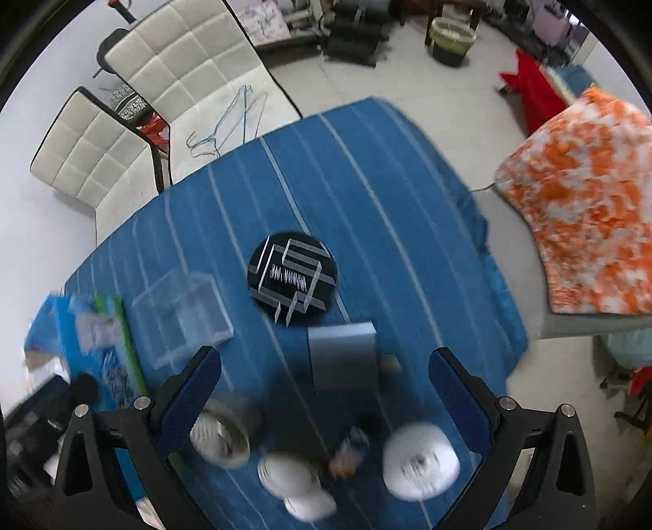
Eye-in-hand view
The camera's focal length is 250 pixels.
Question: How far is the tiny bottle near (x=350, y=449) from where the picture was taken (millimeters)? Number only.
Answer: 189

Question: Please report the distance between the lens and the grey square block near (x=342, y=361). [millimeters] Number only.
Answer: 180

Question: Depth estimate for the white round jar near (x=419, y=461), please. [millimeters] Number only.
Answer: 155

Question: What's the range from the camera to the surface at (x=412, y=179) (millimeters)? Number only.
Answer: 208

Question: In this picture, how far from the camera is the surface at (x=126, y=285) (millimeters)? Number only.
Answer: 255

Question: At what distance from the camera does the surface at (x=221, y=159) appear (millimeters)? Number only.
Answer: 242

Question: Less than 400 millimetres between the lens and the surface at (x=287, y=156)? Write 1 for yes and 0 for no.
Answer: 1

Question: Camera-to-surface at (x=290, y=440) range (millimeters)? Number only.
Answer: 208

